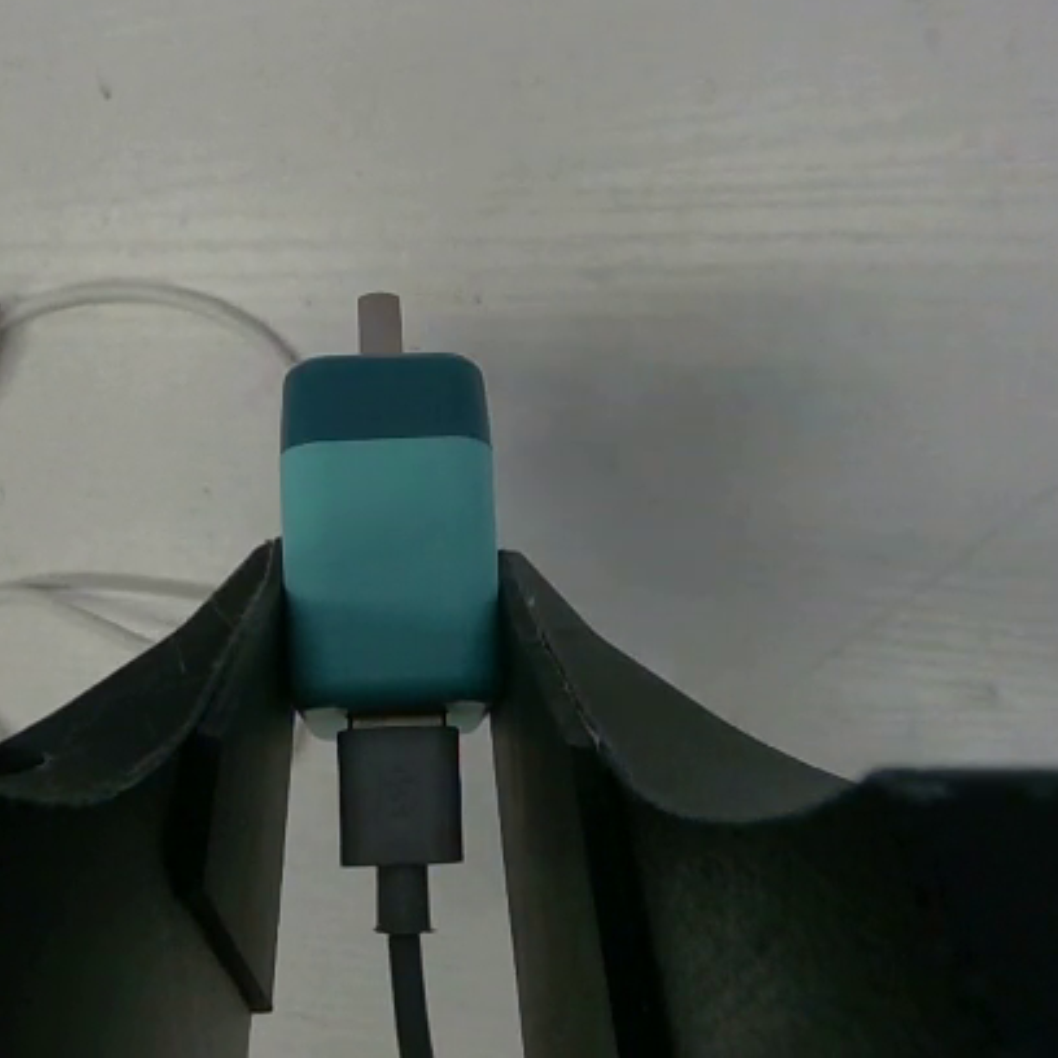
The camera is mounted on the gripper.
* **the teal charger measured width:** 26 millimeters
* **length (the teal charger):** 44 millimeters
